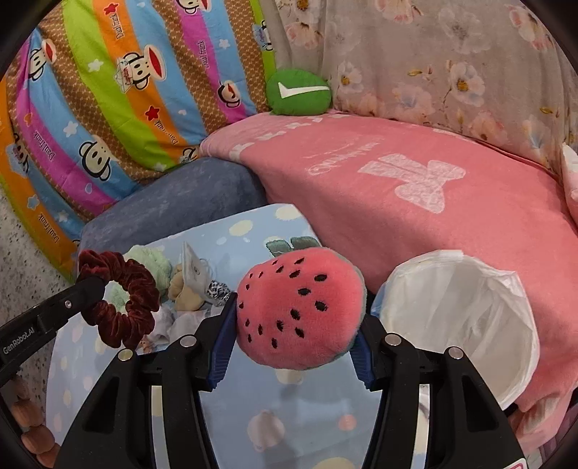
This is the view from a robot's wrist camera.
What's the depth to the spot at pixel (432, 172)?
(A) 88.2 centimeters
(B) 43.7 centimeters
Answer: (B)
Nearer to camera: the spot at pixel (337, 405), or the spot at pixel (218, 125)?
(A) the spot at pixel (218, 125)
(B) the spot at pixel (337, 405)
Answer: (B)
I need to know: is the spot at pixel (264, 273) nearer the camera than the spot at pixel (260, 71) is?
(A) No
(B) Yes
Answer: (B)
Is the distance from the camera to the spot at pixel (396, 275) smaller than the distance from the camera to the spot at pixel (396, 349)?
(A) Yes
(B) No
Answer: (B)
